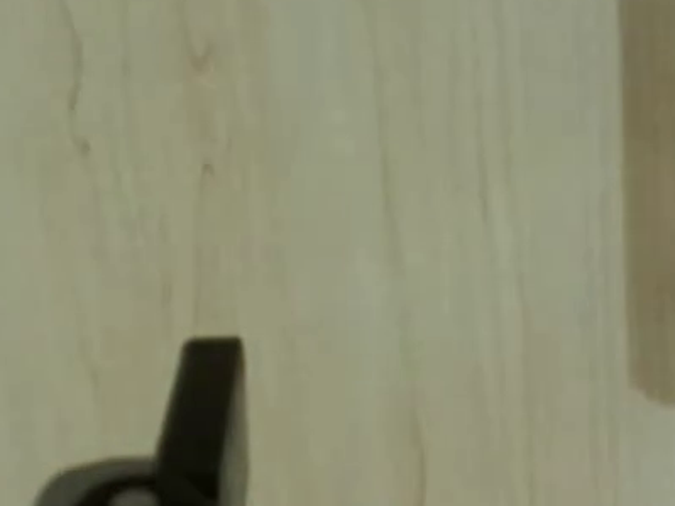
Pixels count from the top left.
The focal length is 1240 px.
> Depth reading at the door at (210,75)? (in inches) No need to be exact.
12
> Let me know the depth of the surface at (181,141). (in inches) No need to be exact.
12
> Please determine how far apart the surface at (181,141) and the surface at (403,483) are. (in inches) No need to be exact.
4
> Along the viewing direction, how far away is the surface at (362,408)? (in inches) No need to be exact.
12
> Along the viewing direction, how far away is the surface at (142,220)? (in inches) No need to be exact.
12
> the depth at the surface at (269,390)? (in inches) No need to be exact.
12
